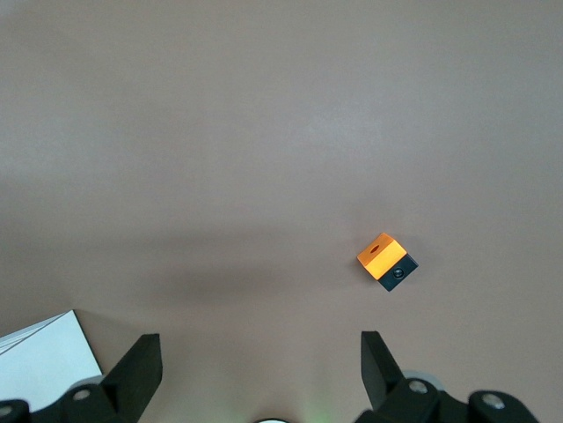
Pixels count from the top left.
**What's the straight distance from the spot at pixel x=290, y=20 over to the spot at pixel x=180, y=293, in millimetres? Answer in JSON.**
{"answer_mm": 561}

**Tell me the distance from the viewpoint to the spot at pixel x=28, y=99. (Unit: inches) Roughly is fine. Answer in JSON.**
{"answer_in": 25}

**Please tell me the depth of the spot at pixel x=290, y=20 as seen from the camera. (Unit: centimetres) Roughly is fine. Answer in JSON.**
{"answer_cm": 62}

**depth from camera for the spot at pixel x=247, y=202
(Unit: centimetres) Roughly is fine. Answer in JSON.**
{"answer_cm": 66}

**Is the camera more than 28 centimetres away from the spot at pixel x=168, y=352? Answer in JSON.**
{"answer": true}

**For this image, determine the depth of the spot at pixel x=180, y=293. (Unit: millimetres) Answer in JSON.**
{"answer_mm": 683}

